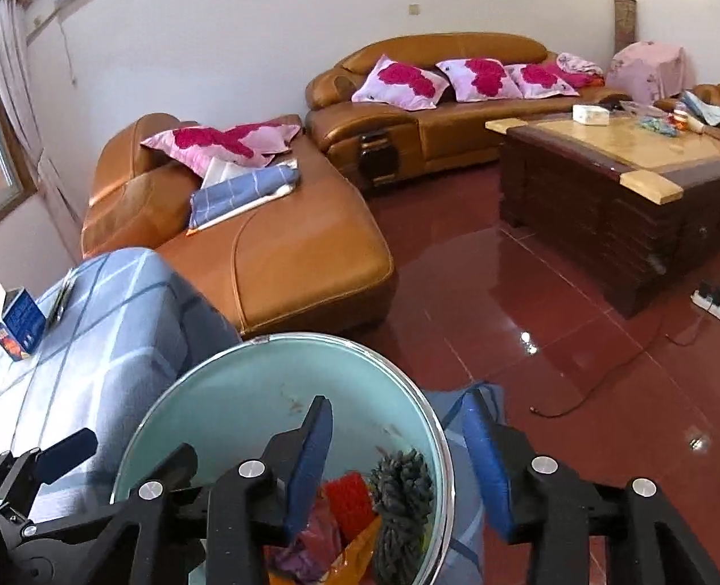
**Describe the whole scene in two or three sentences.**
A living room has brown leather sofas with pink and white floral cushions, a wooden coffee table with items on it, and a shiny dark red tiled floor. In the foreground, black gripper fingers with blue pads are over a round, light teal container holding a dark grey shaggy item and some red and orange items. A blue plaid cloth covers the surface beside the container.

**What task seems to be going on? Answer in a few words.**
Apparently picking items from or placing them into a round container

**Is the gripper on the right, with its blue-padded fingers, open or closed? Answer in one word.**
Open

**How far is the dark wooden coffee table at (x=620, y=180) from me, looking through this camera? Roughly is fine.**
69 centimeters

**What distance is the spot at pixel (x=390, y=429) from the camera at? Roughly is fine.**
25 centimeters

